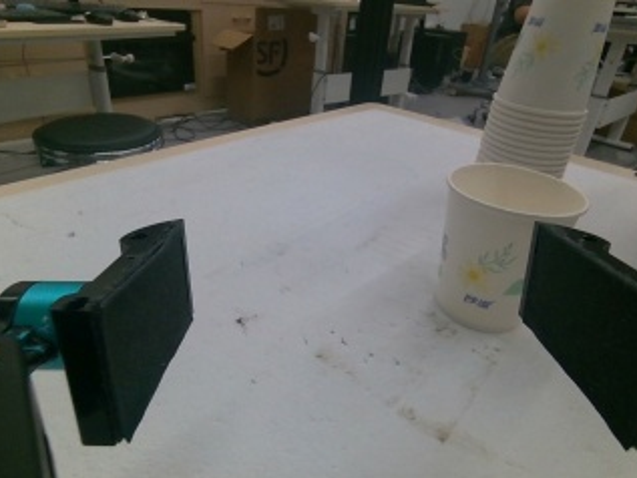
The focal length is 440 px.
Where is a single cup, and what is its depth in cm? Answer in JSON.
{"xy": [495, 246], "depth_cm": 22.6}
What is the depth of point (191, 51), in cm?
262.4
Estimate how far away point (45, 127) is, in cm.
112.0
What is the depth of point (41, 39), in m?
1.156
